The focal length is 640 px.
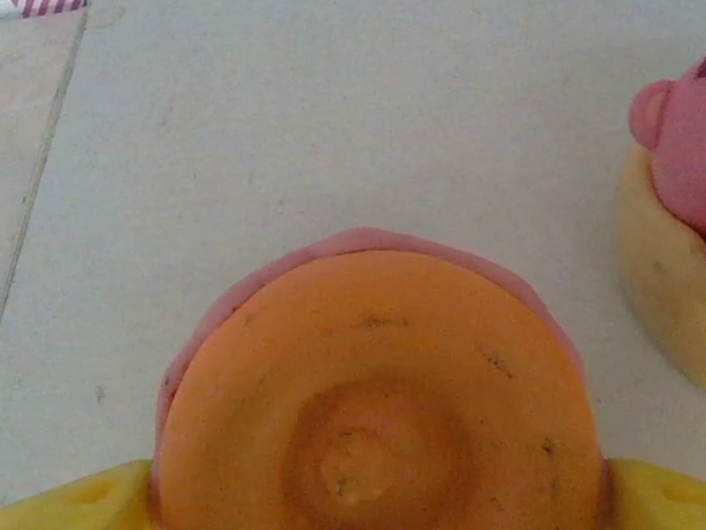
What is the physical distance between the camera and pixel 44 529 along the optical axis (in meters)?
0.073

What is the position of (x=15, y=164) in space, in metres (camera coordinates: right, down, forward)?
(-0.201, -0.060, 0.384)

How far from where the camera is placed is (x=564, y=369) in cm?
8.0

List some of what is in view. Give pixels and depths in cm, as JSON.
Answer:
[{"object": "orange disc", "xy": [377, 477], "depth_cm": 7.7}]

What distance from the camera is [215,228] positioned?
0.440 ft

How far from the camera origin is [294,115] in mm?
144

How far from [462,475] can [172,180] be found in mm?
95

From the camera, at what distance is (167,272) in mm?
131

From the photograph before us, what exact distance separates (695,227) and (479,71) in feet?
0.213

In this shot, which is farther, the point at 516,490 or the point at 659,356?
the point at 659,356

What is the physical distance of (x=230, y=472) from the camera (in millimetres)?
77

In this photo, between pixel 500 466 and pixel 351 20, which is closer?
pixel 500 466

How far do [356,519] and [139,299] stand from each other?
0.236 feet

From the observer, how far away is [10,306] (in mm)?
135

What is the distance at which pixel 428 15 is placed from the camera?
151 millimetres

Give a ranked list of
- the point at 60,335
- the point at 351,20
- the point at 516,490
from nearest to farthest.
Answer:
1. the point at 516,490
2. the point at 60,335
3. the point at 351,20

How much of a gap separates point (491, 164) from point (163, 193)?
71 mm

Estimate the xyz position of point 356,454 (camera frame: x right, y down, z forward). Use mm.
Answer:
(0, 23, 78)
